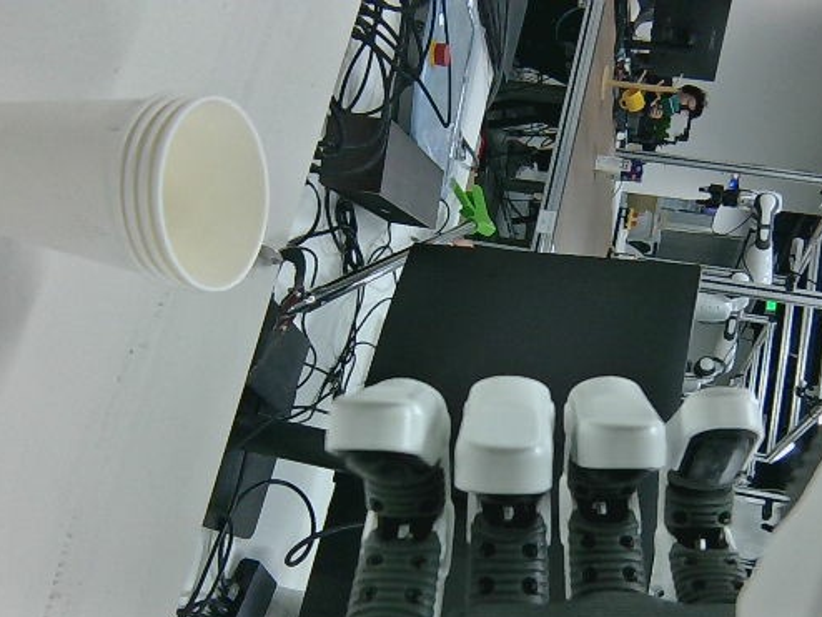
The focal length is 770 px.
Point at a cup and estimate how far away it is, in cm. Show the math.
Pixel: (152, 187)
Endpoints: (129, 100), (129, 266)
Size in pixels = 266 - 100 = 166 px
Physical size ≈ 6.3 cm
Distance from the camera = focal length · physical size / size in pixels = 770 · 6.3 / 166 = 29.2 cm
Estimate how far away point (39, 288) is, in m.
0.390
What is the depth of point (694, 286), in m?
0.752
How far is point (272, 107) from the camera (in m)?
0.574
